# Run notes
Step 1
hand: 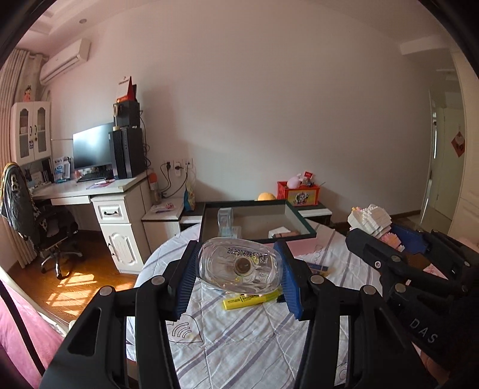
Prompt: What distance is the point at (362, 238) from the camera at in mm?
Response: Roughly 106 millimetres from the viewpoint.

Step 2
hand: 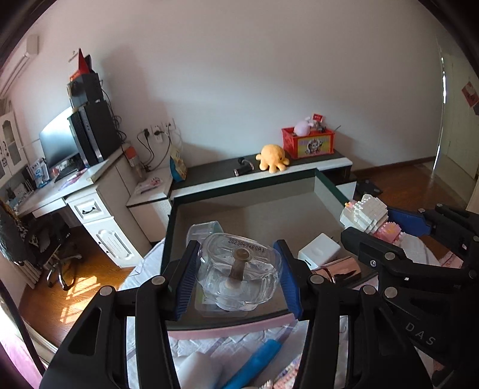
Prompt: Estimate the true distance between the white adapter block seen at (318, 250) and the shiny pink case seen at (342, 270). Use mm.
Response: About 50 millimetres apart.

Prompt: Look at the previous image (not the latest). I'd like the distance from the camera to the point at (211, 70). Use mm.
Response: Around 1243 millimetres.

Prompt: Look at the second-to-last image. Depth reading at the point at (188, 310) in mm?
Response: Estimated at 265 millimetres.

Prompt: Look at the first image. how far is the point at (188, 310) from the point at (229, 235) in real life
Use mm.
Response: They're about 215 millimetres apart.

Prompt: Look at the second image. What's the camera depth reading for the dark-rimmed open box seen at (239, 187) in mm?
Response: It's roughly 327 millimetres from the lens.

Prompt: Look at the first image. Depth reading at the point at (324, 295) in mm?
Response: Close to 66 millimetres.

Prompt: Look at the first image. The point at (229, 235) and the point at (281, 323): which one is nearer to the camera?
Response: The point at (281, 323) is in front.

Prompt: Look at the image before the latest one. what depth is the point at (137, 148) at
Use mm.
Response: It's 1221 millimetres away.

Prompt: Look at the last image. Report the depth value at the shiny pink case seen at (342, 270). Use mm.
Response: Around 166 millimetres.

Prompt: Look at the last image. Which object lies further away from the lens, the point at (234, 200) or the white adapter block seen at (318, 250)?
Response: That's the point at (234, 200).

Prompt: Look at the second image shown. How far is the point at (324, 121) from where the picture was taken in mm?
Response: It's roughly 1200 millimetres from the lens.

